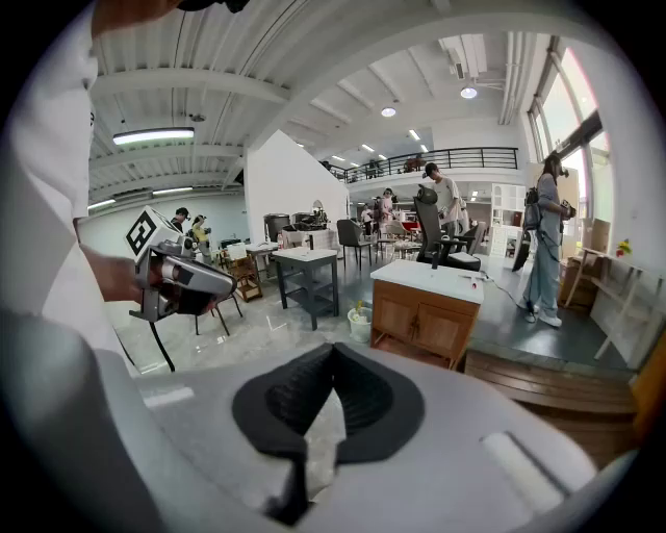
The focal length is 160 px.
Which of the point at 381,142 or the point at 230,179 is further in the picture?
the point at 381,142

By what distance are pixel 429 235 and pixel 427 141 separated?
6.33 meters

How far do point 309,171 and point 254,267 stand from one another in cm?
361.4

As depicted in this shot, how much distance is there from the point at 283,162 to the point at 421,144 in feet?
17.82

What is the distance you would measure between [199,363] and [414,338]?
1.84 meters

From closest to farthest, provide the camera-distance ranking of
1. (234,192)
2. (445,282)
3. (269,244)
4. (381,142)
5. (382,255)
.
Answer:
(445,282), (269,244), (382,255), (234,192), (381,142)

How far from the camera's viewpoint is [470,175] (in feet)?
13.12

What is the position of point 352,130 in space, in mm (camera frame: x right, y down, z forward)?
(782, -5883, 5629)

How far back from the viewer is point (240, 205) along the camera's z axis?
518.0cm

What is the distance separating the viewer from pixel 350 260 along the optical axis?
3.33 meters

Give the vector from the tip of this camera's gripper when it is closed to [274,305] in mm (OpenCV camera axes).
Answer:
(-869, 532, 2074)

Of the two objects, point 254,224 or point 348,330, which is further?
point 254,224

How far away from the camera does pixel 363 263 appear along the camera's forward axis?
3.04 m

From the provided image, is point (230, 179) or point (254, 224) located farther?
point (230, 179)

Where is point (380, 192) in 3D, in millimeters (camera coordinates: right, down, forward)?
(1913, -3054, 6078)

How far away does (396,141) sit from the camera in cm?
528.3

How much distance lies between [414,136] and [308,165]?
4522 millimetres

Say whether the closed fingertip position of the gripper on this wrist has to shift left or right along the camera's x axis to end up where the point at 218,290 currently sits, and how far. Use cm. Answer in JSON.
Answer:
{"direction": "left", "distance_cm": 15.3}

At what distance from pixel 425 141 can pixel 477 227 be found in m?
5.97

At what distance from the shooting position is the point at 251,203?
9.331 ft

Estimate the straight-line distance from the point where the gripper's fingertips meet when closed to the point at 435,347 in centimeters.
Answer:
96.0

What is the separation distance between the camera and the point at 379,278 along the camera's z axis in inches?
36.46

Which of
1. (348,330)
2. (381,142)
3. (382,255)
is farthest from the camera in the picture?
(381,142)

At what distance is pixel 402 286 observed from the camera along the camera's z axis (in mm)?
834

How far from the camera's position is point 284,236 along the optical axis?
2730mm

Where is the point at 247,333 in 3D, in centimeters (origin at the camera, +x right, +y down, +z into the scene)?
(-98.1, 76.9, 156.6)

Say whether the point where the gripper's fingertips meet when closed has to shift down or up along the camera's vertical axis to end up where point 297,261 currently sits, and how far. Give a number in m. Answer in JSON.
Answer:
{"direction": "up", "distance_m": 0.089}
